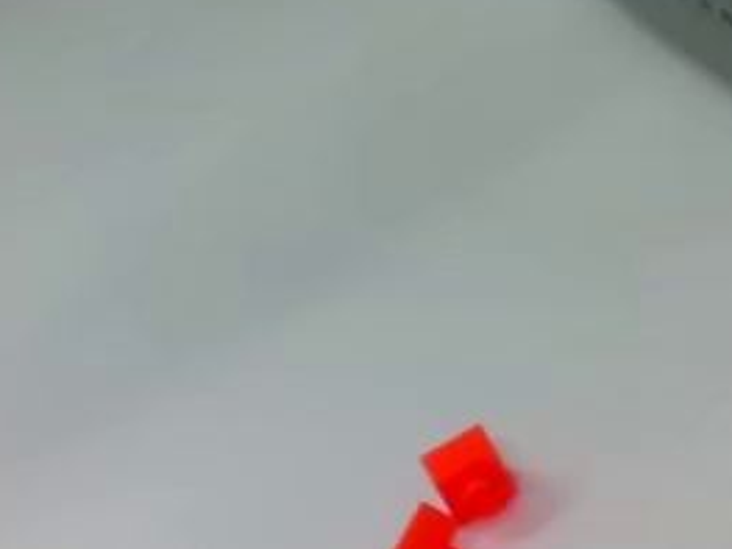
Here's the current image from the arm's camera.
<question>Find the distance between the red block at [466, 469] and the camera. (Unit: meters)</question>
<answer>0.366 meters.</answer>
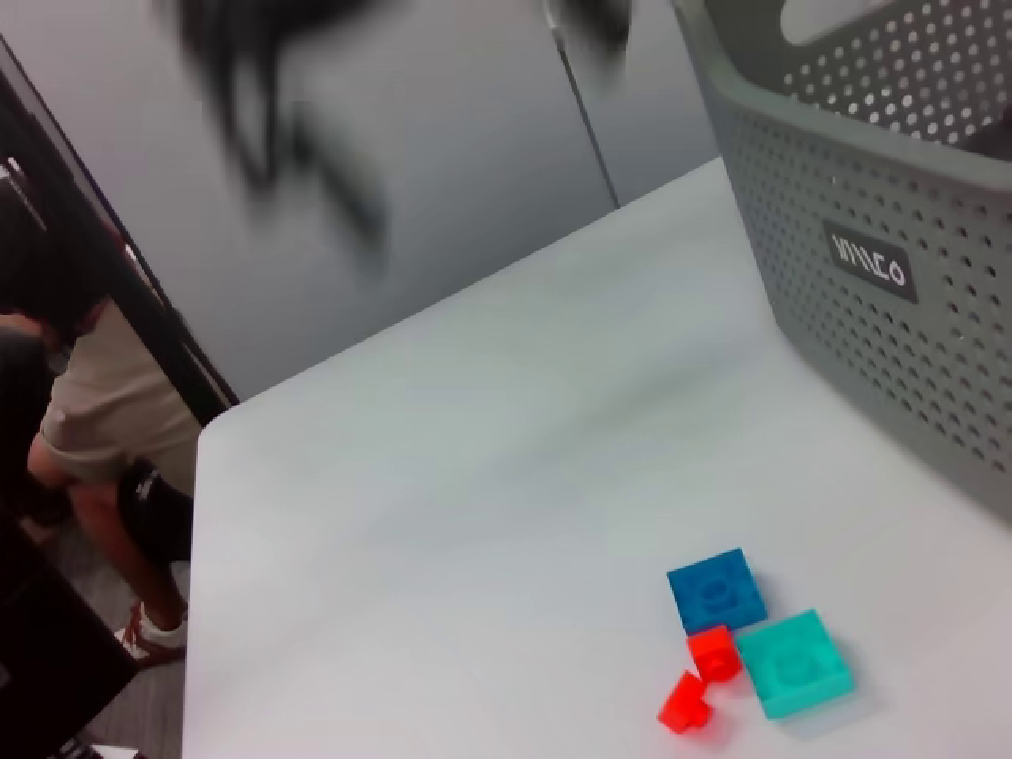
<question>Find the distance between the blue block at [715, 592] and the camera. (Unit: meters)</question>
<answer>0.377 meters.</answer>
